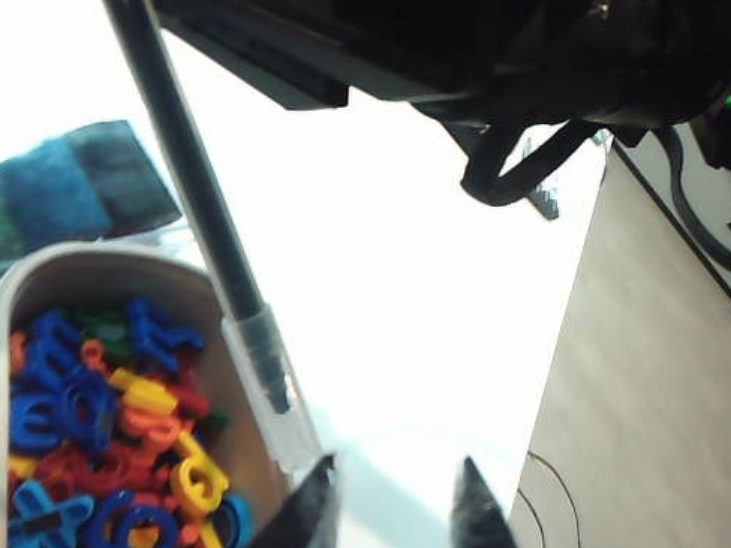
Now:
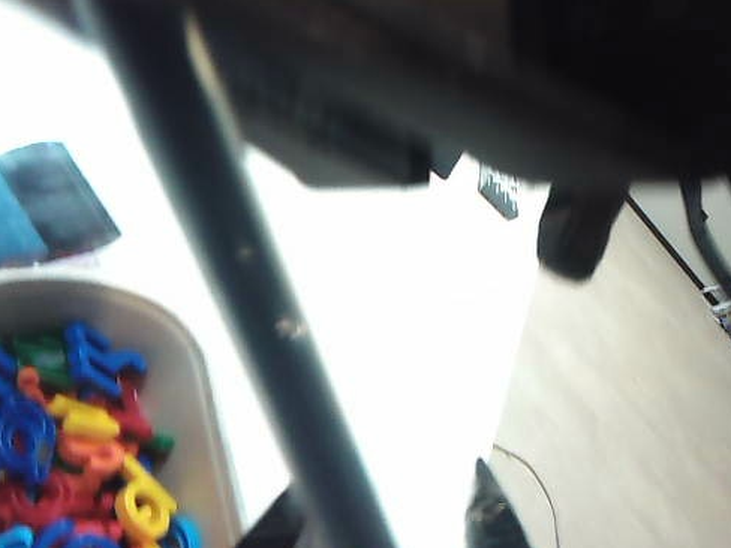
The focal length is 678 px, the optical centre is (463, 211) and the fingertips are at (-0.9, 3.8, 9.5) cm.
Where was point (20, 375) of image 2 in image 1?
[83, 346]
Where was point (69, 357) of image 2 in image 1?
[130, 331]
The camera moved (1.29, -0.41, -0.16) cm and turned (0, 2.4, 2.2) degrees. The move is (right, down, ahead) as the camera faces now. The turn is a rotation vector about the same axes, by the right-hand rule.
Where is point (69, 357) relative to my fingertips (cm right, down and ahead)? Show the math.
Match in image 1: (130, 331)
Lens distortion: small
With the camera's turn undone = (130, 331) rotated by (0, -2.4, -2.2) degrees = (99, 347)
Parallax in x = 99 - 69 = 30 px
Pixels from centre = 99 - 463 = -364 px
Depth = (focal length * move right - pixels from centre * move ahead) / parallax = (678 * 1.29 - (-364) * (-0.16)) / 30 = (874.62 - 58.24) / 30 = 816.38 / 30 = 27.2 cm
Right of the camera = (x - centre x) * depth / focal length = (69 - 463) * 27.2 / 678 = -15.8 cm
Down from the camera = (y - centre y) * depth / focal length = (357 - 211) * 27.2 / 678 = 5.9 cm
From the fingertips = (right, down, depth) - fingertips = (-15.8, 5.9, 27.2) - (-0.9, 3.8, 9.5) = (-14.9, 2.1, 17.7) cm
Between the fingers? no
